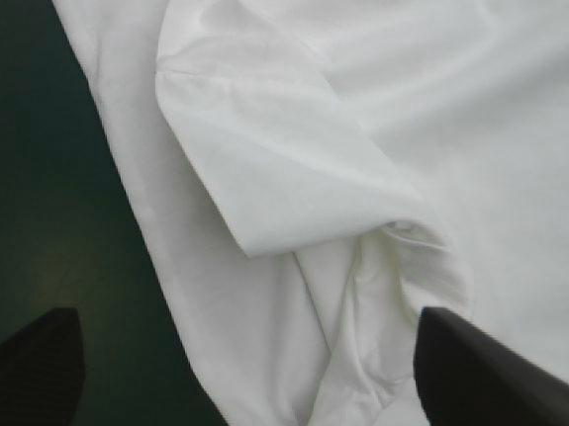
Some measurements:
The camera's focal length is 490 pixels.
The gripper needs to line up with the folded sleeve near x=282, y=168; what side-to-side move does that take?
15 millimetres to the right
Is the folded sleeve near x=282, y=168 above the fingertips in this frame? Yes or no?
yes
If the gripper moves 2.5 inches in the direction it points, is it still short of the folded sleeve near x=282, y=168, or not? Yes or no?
yes
